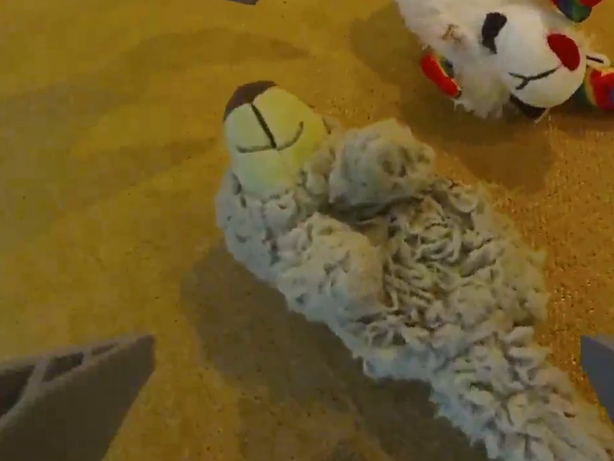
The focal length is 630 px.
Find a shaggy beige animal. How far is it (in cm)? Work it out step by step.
Location: (383, 263)
Edge pixels: (226, 113), (612, 441)
Size in the image = √((612 − 226)² + (441 − 113)²) = 507 px
Real size ≈ 13.4 cm
Distance = focal length × real size / size in the image = 630 × 13.4 / 507 = 16.7 cm
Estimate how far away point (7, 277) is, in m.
0.225
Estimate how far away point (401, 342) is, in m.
0.152
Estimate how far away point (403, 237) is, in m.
0.163
